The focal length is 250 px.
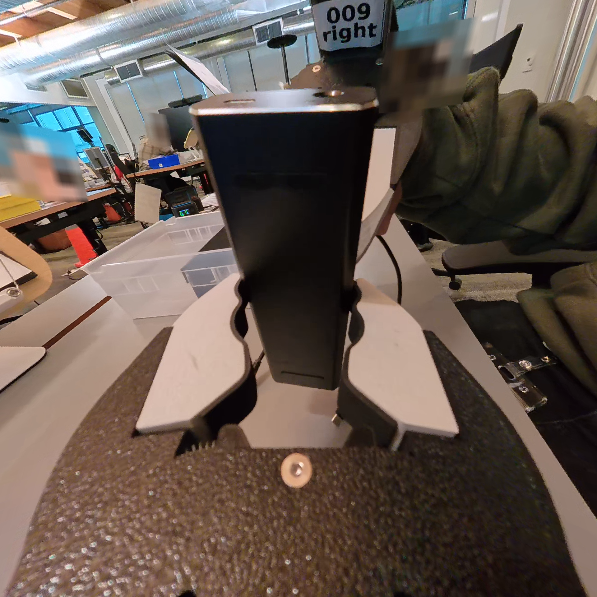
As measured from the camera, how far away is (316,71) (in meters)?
0.166

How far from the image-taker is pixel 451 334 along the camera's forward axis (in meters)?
0.268

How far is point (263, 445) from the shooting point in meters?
0.206

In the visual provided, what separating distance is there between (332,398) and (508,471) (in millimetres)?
188

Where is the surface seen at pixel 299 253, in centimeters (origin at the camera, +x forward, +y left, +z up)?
(9.4, 0.0, 1.7)

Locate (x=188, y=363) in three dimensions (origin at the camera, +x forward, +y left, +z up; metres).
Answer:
(0.076, 0.033, -0.020)

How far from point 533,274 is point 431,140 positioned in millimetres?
319

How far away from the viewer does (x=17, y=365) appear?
35.2 cm

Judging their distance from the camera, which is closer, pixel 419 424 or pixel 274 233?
pixel 419 424

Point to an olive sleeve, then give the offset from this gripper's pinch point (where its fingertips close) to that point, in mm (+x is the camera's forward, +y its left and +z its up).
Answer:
(484, 161), offset (83, -169, 113)

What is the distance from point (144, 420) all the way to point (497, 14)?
15.669ft

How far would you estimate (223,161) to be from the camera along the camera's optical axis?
7.4 cm

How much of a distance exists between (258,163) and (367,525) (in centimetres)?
8.6

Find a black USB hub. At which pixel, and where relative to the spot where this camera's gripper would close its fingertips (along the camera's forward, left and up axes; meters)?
[284,210], offset (-0.061, 0.004, 0.018)

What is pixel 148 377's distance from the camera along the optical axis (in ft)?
0.235

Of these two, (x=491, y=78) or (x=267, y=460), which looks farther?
(x=491, y=78)

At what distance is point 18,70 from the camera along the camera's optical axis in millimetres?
4750

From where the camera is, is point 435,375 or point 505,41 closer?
point 435,375

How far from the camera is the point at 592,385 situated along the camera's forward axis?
205mm
